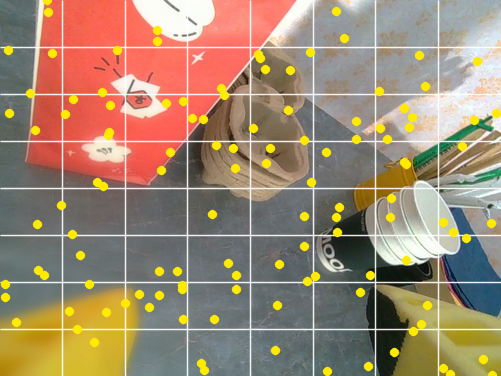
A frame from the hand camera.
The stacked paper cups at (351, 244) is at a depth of 15.4 inches.
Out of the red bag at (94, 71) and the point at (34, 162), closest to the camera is the red bag at (94, 71).
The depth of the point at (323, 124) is 23.9 inches.
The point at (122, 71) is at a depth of 7.2 inches.
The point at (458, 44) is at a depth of 20.6 inches.
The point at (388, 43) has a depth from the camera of 21.0 inches.
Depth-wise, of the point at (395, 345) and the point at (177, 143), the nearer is the point at (395, 345).
